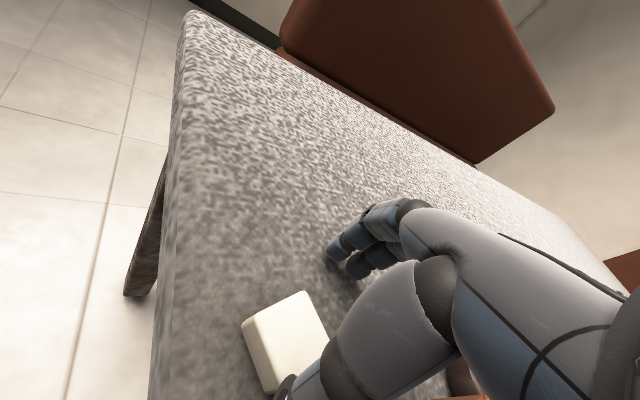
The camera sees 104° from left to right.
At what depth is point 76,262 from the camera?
0.658 meters

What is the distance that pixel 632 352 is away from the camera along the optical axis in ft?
0.110

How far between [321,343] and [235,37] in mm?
334

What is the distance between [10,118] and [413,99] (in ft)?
4.902

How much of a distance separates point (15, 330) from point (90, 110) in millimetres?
729

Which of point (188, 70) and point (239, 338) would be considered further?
point (188, 70)

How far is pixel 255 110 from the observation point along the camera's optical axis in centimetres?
24.1

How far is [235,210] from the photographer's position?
163 mm

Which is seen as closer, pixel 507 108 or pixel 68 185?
pixel 68 185

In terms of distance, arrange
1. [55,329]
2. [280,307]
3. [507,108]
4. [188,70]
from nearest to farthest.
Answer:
1. [280,307]
2. [188,70]
3. [55,329]
4. [507,108]

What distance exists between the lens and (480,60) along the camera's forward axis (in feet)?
3.805

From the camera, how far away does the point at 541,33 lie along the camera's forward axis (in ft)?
8.036

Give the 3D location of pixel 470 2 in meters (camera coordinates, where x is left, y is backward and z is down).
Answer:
(-0.554, -0.931, -0.727)

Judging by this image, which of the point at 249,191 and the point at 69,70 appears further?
the point at 69,70

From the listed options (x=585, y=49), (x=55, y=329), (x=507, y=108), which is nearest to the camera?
(x=55, y=329)

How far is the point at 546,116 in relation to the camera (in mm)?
1669

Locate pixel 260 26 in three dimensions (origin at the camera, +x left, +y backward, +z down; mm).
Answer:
(483, -2053, -1409)

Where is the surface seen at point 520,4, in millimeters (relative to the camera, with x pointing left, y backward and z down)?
(-1939, -2445, -1891)

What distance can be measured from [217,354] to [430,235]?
0.106 metres

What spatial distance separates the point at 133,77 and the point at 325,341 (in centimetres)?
142.5

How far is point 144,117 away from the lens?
1032mm

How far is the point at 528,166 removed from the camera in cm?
237.1

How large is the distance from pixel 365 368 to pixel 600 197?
291.4cm
